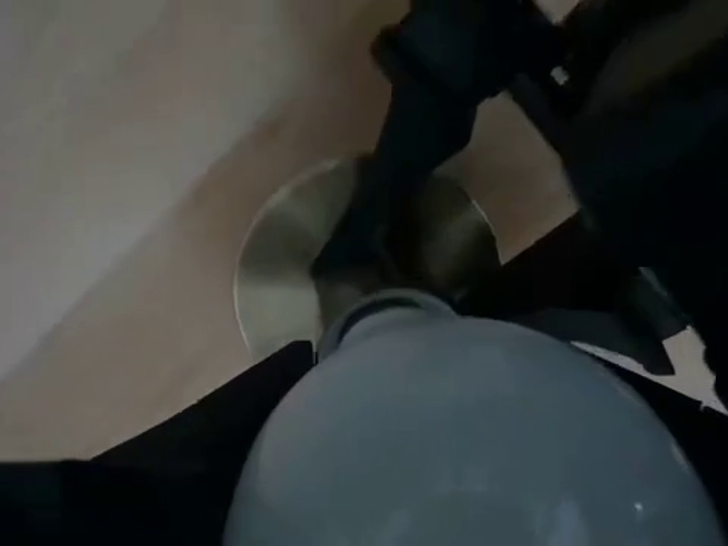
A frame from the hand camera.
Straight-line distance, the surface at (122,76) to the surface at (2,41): 3 centimeters.
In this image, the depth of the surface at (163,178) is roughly 17 centimeters.
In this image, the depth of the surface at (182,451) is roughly 6 centimeters.
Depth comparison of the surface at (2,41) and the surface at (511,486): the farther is the surface at (2,41).
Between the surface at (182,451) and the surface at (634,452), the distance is 5 centimeters.
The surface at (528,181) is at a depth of 19 centimeters.
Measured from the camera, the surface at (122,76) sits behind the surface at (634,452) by 10 centimeters.
